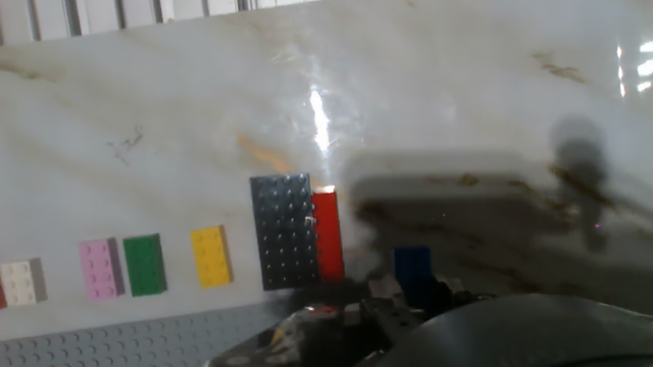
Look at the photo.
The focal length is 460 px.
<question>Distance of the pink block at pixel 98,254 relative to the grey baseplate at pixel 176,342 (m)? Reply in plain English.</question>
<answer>The grey baseplate at pixel 176,342 and the pink block at pixel 98,254 sit about 0.06 meters from each other.</answer>
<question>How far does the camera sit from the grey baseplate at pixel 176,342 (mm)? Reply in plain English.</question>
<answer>The camera is separated from the grey baseplate at pixel 176,342 by 257 millimeters.</answer>
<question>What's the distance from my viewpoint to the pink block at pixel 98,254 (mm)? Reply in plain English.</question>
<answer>The pink block at pixel 98,254 has a depth from the camera of 248 millimeters.</answer>
